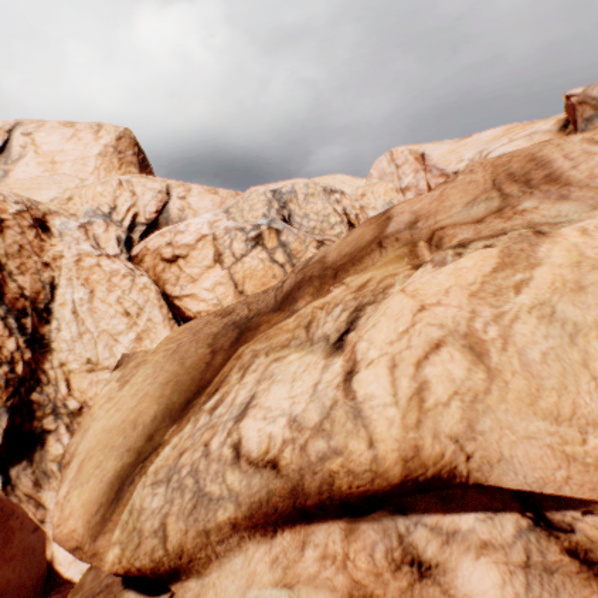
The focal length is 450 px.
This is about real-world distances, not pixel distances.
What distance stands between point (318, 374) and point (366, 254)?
3870mm

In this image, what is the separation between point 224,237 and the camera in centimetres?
3721

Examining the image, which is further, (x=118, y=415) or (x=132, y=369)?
(x=132, y=369)

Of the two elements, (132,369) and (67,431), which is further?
(67,431)

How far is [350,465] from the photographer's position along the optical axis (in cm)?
446

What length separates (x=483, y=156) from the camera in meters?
41.8

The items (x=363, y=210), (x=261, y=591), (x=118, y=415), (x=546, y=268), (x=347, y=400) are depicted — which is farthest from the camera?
(x=363, y=210)

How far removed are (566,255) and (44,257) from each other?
31.6 meters

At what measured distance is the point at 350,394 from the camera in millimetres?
4563

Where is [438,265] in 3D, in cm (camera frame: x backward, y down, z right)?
(-676, -50, 201)

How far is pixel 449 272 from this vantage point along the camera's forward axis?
499 cm

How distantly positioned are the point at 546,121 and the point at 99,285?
4104 centimetres

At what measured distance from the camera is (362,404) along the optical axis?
14.6 feet

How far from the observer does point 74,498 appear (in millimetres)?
6200

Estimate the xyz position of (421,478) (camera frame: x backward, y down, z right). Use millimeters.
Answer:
(-4270, 1614, 1094)

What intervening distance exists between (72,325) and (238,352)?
25377mm

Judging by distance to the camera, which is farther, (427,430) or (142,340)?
(142,340)

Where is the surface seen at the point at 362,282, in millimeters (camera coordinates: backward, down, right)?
(-8251, -310, 1109)

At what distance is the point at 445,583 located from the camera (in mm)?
4643

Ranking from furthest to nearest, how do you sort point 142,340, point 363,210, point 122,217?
point 363,210, point 122,217, point 142,340

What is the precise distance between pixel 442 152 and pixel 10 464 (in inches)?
1809

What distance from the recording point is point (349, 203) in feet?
146

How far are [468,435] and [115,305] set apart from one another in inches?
1236
